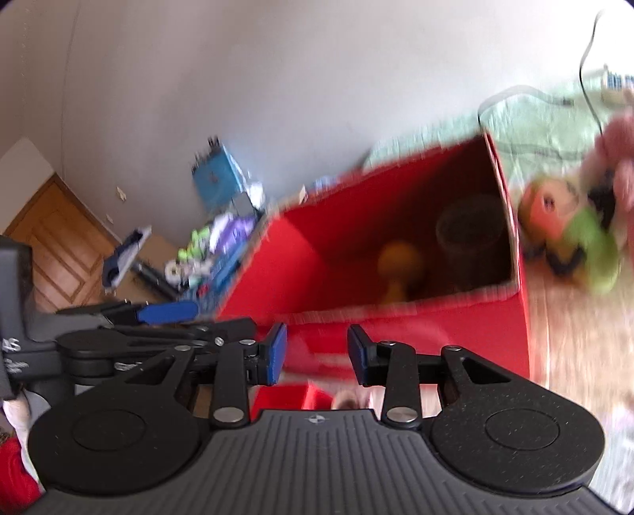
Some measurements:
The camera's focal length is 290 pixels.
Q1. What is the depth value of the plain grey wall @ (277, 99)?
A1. Approximately 28.1 inches

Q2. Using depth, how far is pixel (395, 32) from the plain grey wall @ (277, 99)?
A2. Approximately 14.4 inches

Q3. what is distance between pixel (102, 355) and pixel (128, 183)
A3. Approximately 63.6 inches

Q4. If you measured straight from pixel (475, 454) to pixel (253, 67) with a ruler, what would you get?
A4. Approximately 33.2 inches

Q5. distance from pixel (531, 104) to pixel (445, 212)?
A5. Approximately 15.4 inches

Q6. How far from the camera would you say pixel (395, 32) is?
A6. Approximately 18.7 inches

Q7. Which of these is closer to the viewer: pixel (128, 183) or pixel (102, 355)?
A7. Pixel (102, 355)

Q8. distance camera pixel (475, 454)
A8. Approximately 1.6 inches

